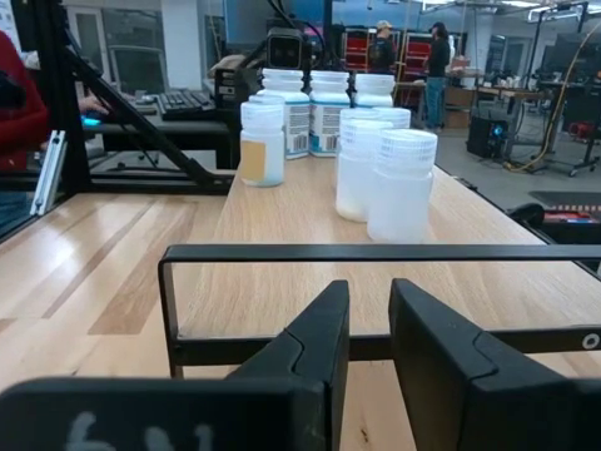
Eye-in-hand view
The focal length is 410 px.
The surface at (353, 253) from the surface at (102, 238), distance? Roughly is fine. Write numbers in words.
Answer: twenty-two inches
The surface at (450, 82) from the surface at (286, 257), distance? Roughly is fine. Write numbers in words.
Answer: one hundred eighty-four inches
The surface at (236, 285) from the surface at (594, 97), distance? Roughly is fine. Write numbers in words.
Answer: one hundred eighty-two inches
